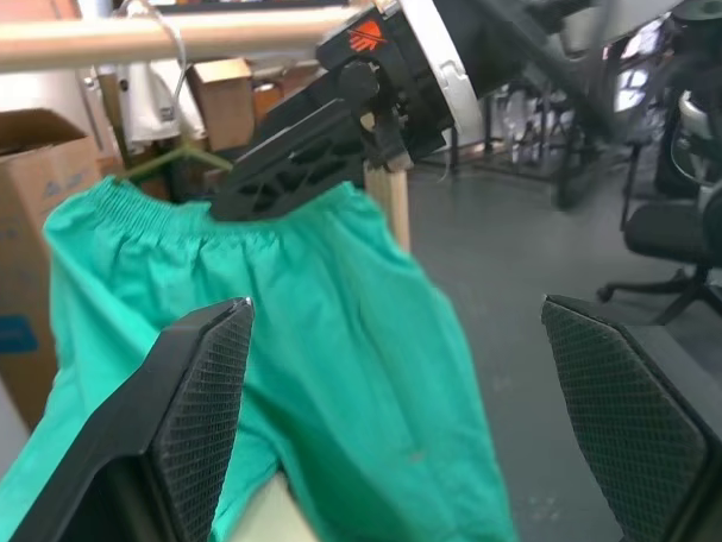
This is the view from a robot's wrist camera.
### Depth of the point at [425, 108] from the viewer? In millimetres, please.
About 183 mm.

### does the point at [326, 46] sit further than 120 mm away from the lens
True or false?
true

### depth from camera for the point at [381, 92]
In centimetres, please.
The depth is 17.9 cm.

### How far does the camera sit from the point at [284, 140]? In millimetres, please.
I'd estimate 180 mm.

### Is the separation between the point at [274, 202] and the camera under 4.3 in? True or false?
false

